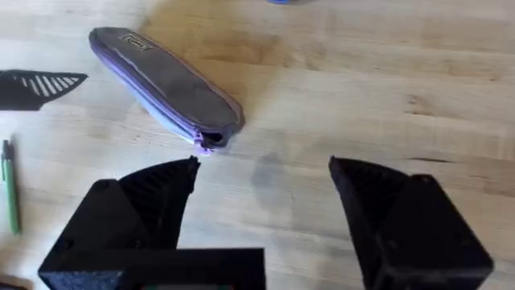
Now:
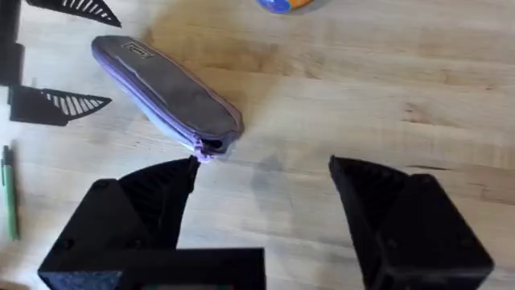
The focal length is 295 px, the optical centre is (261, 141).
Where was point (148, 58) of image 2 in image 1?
[147, 50]
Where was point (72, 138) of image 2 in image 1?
[71, 132]
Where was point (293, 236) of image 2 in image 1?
[294, 229]
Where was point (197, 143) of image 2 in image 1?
[197, 137]
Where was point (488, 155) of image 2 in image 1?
[491, 147]
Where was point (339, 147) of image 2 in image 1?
[340, 140]
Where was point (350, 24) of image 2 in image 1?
[352, 14]
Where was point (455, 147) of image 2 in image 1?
[457, 139]
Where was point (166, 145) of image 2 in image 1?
[166, 138]
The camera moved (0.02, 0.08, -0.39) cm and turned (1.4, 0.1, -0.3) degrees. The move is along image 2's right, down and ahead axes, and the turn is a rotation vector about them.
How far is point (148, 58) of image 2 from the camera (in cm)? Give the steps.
In image 1: (147, 50)
Lens distortion: small
Without the rotation = (147, 50) rotated by (-1.4, -0.1, 0.3) degrees = (148, 57)
Disparity in y = 57 − 58 = -1 px, too small to triangulate
Depth ≈ 38.4 cm
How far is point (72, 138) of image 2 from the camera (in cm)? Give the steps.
In image 1: (71, 132)
Lens distortion: small
Without the rotation = (71, 132) rotated by (-1.4, -0.1, 0.3) degrees = (70, 138)
Disparity in x = 70 − 72 = -2 px, too small to triangulate
Depth ≈ 46.3 cm
